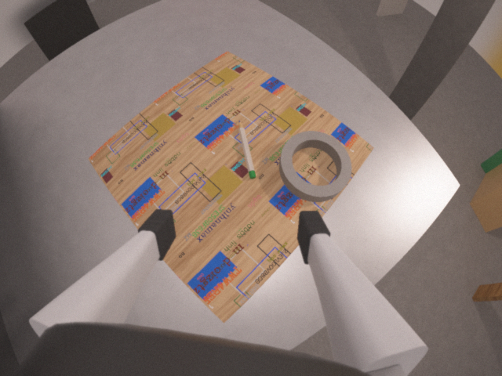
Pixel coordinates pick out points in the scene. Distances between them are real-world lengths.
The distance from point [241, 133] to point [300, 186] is 12.7 cm.
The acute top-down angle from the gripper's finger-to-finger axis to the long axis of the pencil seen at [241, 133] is 78°.
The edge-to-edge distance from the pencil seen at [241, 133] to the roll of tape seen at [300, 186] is 3.7 cm.
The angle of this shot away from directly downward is 21°.
